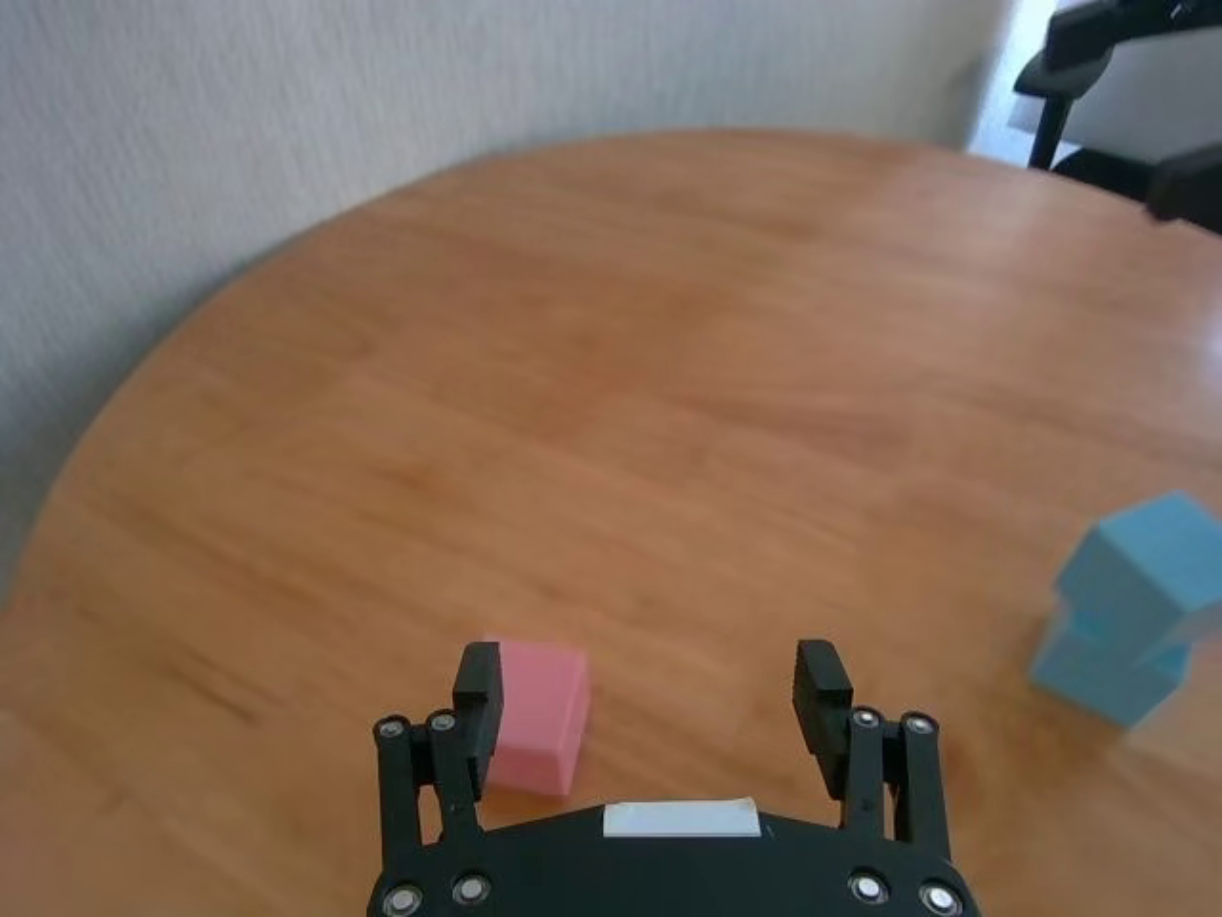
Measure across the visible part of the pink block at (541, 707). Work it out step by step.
Actual size: about 4.1 cm
Opposite edges: (535, 792), (546, 645)
Apparent size = sqrt((546 - 535)^2 + (792 - 645)^2) = 147 px
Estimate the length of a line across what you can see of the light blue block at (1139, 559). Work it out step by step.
Actual size: about 3.5 cm
Opposite edges: (1121, 513), (1174, 644)
Apparent size = sqrt((1174 - 1121)^2 + (644 - 513)^2) = 141 px
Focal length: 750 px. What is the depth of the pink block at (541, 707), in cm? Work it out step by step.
Depth = focal length * actual size / apparent size = 750 * 4.1 / 147 = 20.9 cm
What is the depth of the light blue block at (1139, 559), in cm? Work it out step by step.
Depth = focal length * actual size / apparent size = 750 * 3.5 / 141 = 18.6 cm
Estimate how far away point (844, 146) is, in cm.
49.6
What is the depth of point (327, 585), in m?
0.264
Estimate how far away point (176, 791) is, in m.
0.215
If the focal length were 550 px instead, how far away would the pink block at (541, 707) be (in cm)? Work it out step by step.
Depth = focal length * actual size / apparent size = 550 * 4.1 / 147 = 15.3 cm
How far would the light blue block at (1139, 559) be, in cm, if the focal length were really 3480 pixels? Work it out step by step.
Depth = focal length * actual size / apparent size = 3480 * 3.5 / 141 = 86.4 cm
